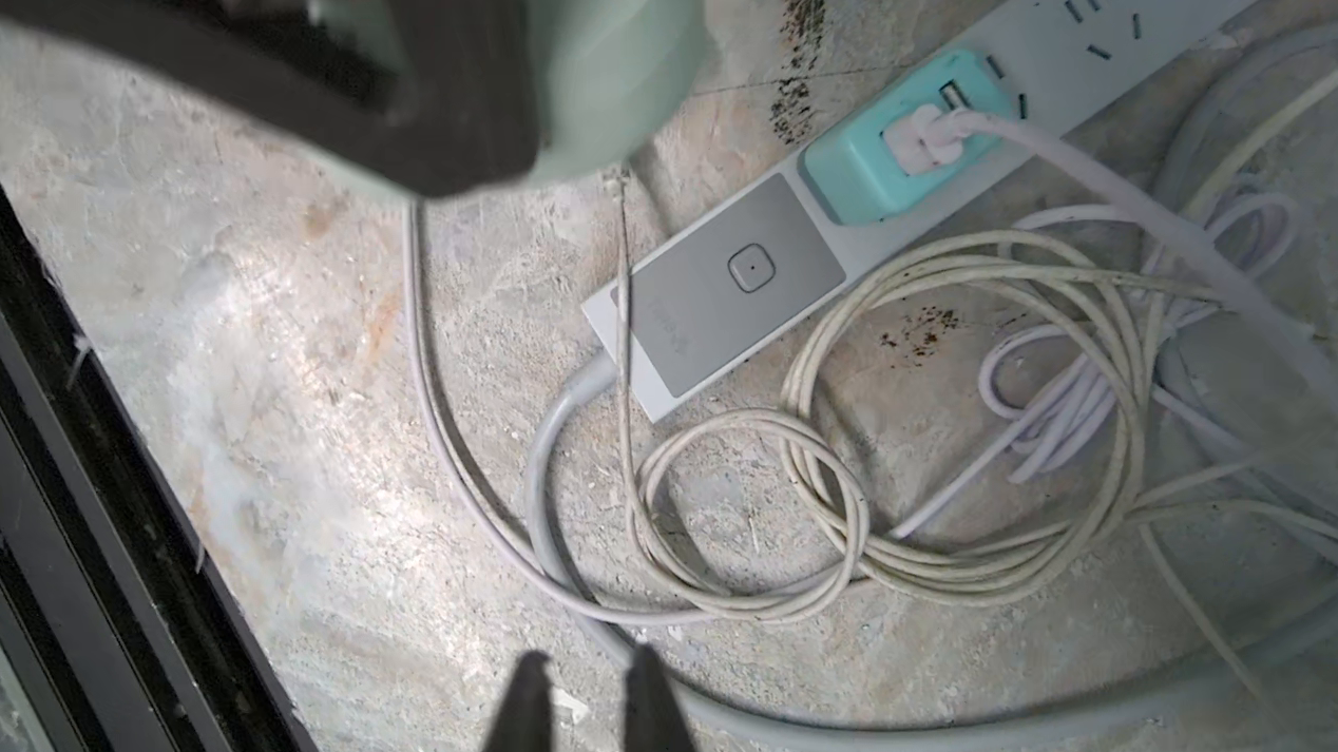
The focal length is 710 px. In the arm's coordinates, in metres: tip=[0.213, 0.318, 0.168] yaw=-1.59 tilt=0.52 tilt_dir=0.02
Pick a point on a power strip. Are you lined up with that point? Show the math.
Power strip: at (1097, 25)
Where the gripper would land: (584, 459)
Offset right in the picture ≈ 0.161 m
Offset up in the picture ≈ 0.134 m
Picture right, in the arm's axes = (cos(yaw), sin(yaw)) = (cos(-1.59), sin(-1.59)) = (-0.019, -1.000)
Picture up, in the arm's axes = (-sin(yaw), cos(yaw)) = (1.000, -0.019)
Move = offset right × picture right + offset up × picture up = 0.161 × (-0.019, -1.000) + 0.134 × (1.000, -0.019) = (0.131, -0.164) m
Target = tip + move = (0.213, 0.318) + (0.131, -0.164) = (0.344, 0.154) m
Length of the move = √(0.131² + (-0.164)²) = 0.210 m
Lined up (within 0.02 m)? 0.210 ≥ 0.02, so no
